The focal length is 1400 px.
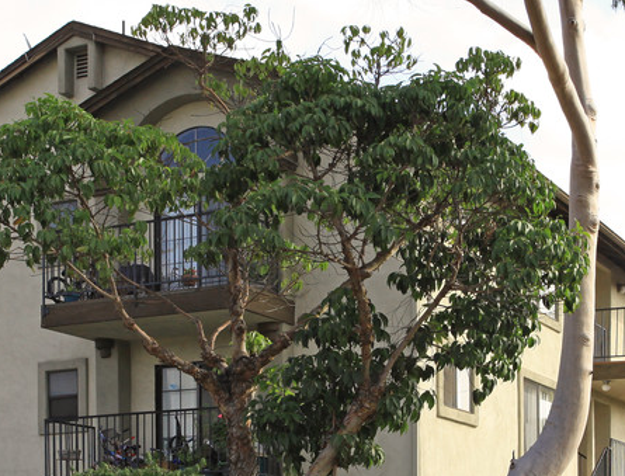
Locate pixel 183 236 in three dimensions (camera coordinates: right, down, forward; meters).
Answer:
(-2.02, -0.02, 21.95)

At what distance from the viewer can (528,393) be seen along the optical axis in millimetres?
25409

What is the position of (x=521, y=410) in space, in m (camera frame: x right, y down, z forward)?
(3.75, 3.09, 24.92)

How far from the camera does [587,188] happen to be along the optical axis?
58.6 feet

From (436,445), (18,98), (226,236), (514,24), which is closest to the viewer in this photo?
(226,236)

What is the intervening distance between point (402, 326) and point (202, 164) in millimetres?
5858

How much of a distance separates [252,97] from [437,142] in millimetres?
2343

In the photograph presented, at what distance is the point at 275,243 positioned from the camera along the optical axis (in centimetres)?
1415

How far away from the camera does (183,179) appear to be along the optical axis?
1562 cm

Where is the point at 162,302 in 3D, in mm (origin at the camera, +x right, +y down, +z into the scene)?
(-2201, 947, 20461)

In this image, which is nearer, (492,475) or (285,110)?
(285,110)

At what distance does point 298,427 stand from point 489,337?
2.36 meters

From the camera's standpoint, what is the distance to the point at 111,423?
22.7 metres

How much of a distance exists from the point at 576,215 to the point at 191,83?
24.7 ft

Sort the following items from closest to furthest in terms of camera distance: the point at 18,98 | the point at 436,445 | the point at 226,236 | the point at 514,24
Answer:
the point at 226,236
the point at 514,24
the point at 436,445
the point at 18,98

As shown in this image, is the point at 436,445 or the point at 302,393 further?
the point at 436,445

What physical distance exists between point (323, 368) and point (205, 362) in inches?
51.8

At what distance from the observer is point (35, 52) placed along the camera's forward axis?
24753 millimetres

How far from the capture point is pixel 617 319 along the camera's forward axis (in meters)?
28.2

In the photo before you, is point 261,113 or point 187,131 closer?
point 261,113

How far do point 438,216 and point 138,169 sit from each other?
133 inches

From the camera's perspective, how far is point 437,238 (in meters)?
15.9

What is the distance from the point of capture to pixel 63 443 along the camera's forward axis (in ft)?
75.4
